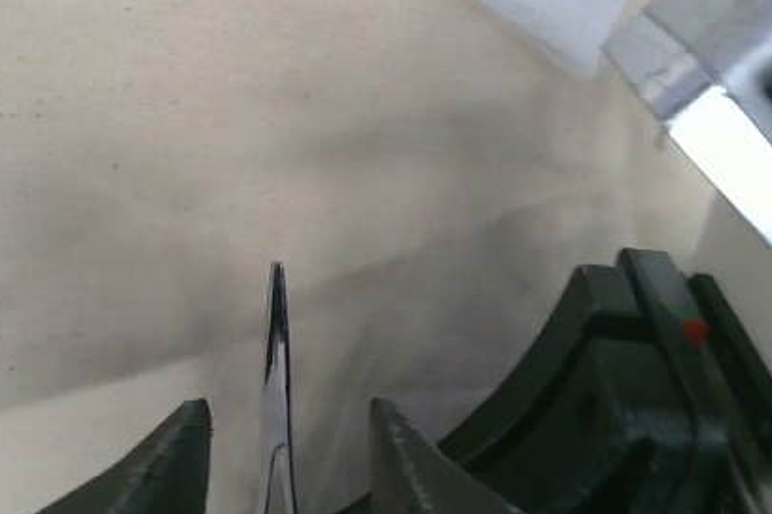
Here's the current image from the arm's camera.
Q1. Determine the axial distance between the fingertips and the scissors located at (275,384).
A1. ~2.2 cm

